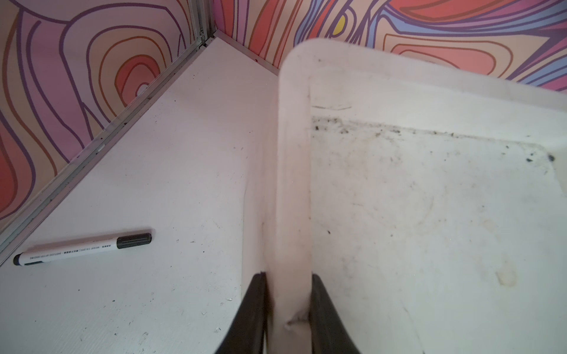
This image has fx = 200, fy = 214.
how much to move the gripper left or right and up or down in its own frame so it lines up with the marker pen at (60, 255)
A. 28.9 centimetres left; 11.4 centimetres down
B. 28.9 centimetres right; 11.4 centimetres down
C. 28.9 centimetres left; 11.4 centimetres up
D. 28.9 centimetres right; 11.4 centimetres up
A
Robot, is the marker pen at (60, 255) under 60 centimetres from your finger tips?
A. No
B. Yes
B
